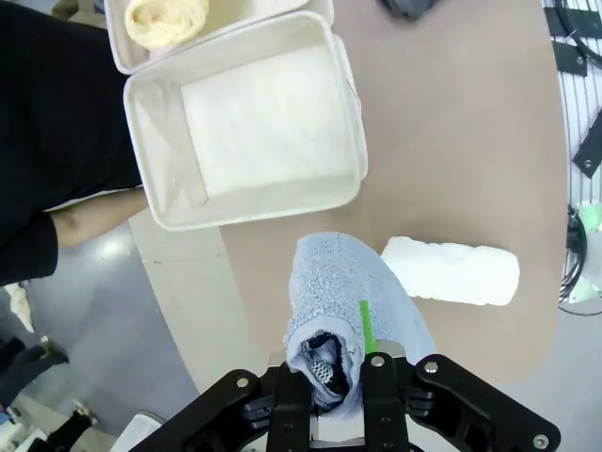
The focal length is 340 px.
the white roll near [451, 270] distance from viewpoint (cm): 45
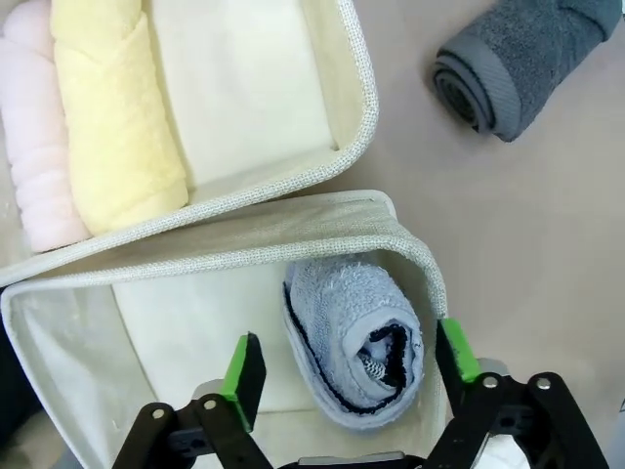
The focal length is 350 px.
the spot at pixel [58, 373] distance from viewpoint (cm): 22
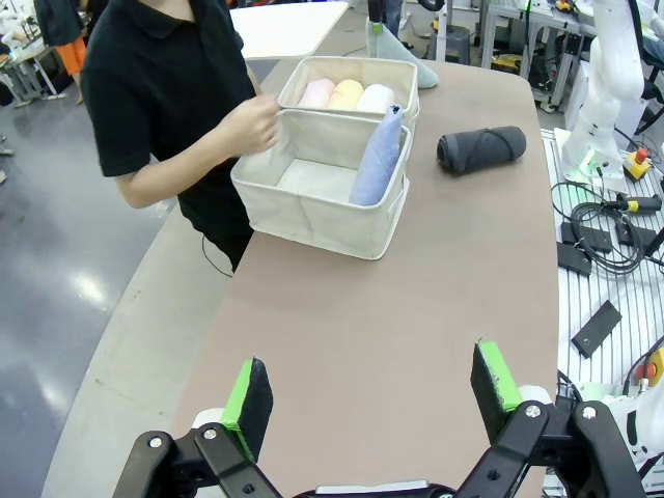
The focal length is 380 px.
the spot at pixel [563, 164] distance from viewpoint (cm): 95
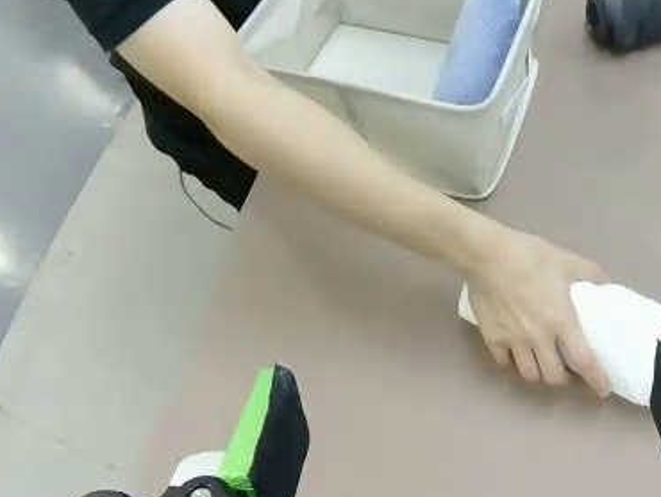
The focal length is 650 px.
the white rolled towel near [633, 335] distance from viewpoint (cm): 49
